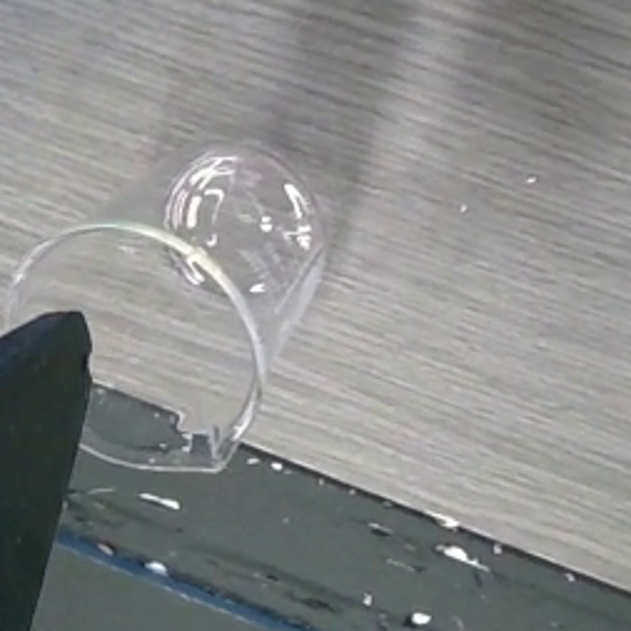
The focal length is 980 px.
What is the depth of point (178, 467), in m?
0.30
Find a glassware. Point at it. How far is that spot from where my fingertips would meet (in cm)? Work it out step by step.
Where the fingertips would meet: at (357, 351), depth ≈ 14.9 cm
Glassware: at (190, 278), depth ≈ 27.2 cm
Ahead = object depth − fingertip depth = 27.2 − 14.9 = 12.3 cm
Right of the fingertips ≈ -4.9 cm
Down from the fingertips ≈ -0.6 cm
Distance = √(ahead² + right² + down²) = √(12.3² + (-4.9)² + (-0.6)²) = 13.3 cm
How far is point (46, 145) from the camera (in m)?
0.27
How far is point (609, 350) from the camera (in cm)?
25.5
